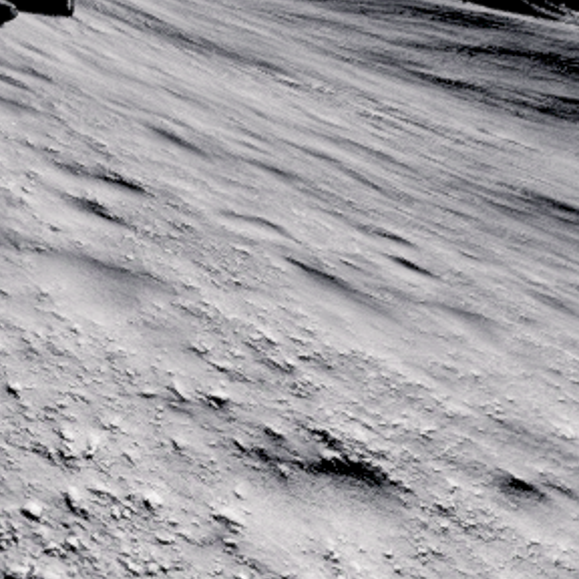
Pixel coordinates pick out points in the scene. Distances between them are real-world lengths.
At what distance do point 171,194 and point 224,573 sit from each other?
4.97m

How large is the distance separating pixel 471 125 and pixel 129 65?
1735 cm

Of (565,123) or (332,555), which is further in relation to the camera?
(565,123)

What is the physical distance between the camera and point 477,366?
6109 millimetres

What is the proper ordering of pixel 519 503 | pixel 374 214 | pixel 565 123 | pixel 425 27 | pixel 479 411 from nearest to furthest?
pixel 519 503 < pixel 479 411 < pixel 374 214 < pixel 565 123 < pixel 425 27

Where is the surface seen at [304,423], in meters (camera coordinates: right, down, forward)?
(0.07, 0.82, 3.99)

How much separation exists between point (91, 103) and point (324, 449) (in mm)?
7275

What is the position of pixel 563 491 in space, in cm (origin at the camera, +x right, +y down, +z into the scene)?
(182, 137, 468)

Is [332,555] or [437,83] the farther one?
[437,83]

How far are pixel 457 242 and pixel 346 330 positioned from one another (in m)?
5.45

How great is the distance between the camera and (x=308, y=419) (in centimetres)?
405

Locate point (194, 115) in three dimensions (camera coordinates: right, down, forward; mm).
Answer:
(-1780, -3173, 11572)

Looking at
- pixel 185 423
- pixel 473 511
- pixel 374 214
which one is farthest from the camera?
pixel 374 214

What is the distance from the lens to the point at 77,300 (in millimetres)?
4075

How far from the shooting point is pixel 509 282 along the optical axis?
945cm

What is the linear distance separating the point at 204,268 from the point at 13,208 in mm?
1645

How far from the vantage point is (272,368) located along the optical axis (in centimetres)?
442

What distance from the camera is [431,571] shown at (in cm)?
330

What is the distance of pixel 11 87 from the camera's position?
812 cm

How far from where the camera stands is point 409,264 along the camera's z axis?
8288 mm

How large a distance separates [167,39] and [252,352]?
20.5 metres

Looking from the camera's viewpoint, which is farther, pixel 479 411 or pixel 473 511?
pixel 479 411

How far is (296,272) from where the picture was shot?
6.42m
